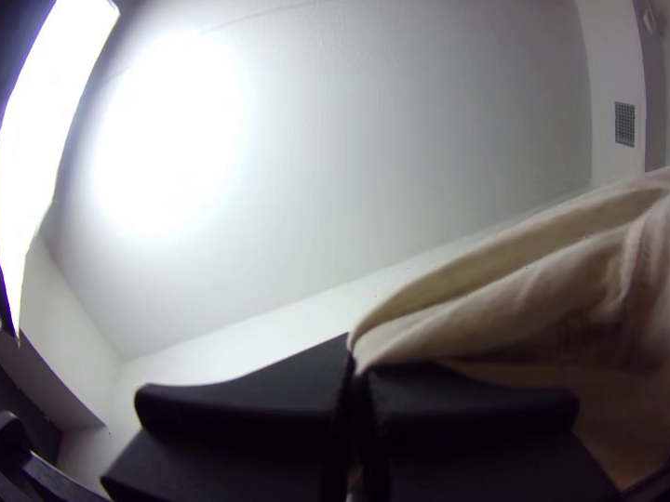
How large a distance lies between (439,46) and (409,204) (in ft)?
2.066

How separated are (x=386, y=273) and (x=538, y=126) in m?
0.964

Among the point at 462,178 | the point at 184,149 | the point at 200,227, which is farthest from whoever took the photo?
the point at 462,178

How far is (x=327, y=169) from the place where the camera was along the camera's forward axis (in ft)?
3.540

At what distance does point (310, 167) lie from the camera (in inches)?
41.89

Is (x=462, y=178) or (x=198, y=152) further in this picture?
(x=462, y=178)

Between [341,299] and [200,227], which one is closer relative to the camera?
[200,227]

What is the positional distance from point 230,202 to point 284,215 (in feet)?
0.644

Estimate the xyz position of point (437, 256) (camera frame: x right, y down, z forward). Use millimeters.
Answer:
(426, 20, 1285)

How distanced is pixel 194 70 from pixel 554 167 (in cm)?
157.3

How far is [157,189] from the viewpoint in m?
0.978

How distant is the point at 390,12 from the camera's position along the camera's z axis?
0.869 m

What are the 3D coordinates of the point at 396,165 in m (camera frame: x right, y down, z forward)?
(0.222, -0.313, 1.121)

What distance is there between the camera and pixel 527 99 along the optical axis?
3.567ft

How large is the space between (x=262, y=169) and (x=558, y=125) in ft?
4.395

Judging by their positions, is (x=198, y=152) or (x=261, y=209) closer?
(x=198, y=152)

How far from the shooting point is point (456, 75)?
39.68 inches

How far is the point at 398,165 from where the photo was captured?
1122 mm

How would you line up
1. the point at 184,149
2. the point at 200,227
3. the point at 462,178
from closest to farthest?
the point at 184,149, the point at 200,227, the point at 462,178

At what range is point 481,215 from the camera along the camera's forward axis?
1.281 metres

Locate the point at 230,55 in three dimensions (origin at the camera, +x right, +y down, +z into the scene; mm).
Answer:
(-340, -620, 843)

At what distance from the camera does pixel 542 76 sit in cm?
104.9

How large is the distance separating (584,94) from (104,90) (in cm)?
207.8
